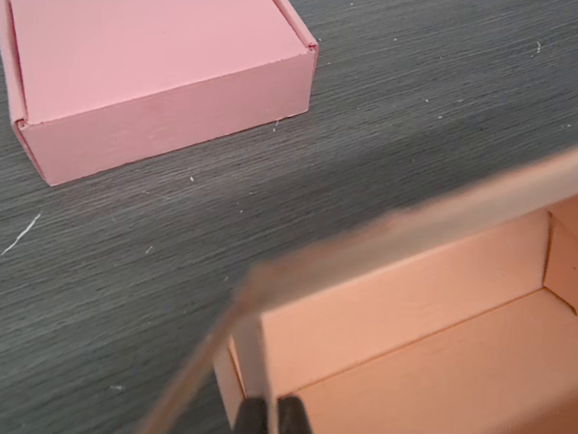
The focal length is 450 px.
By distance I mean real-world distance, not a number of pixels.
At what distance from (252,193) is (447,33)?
0.191 meters

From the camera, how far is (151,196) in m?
0.226

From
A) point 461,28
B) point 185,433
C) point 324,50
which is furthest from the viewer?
point 461,28

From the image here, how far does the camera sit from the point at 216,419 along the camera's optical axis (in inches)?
6.99

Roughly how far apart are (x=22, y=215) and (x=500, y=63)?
304mm

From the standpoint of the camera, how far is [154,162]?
237mm

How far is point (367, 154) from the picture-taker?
9.89 inches

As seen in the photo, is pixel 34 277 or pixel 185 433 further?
pixel 34 277

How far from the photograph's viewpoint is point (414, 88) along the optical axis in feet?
0.929

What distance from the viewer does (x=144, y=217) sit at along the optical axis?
219 mm

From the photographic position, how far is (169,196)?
22.7 cm

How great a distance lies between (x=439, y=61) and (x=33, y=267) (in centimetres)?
26.7

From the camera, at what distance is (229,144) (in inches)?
9.72

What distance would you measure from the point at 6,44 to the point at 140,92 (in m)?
0.075

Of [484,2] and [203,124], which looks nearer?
[203,124]

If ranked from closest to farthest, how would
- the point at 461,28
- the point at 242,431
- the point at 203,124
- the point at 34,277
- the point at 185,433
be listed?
the point at 242,431, the point at 185,433, the point at 34,277, the point at 203,124, the point at 461,28

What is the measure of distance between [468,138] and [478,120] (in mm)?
17

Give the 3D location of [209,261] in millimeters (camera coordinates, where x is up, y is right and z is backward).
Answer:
(-18, -37, -210)

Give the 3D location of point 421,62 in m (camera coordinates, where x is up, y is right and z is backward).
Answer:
(0.098, 0.088, -0.296)

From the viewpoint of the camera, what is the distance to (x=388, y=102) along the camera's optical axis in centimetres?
27.5

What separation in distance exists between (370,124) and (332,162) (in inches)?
1.47

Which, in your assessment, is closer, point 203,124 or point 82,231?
point 82,231

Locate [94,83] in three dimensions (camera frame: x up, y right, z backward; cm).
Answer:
(6.0, -9.3, -20.5)
